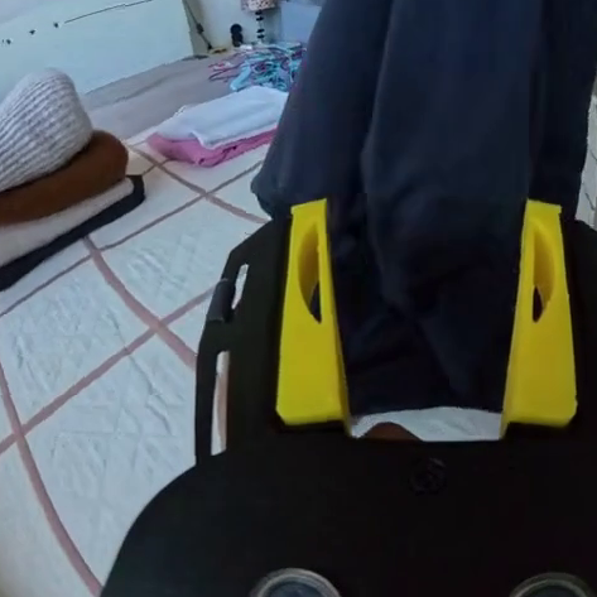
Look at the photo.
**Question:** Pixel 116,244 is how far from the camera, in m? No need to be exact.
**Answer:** about 0.53 m

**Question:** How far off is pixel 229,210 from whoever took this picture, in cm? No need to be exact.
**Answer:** about 55 cm

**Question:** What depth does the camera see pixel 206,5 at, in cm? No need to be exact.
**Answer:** about 204 cm

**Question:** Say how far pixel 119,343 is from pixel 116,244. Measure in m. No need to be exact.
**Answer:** about 0.21 m

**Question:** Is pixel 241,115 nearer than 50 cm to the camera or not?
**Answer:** no

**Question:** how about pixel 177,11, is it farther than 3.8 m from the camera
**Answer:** no

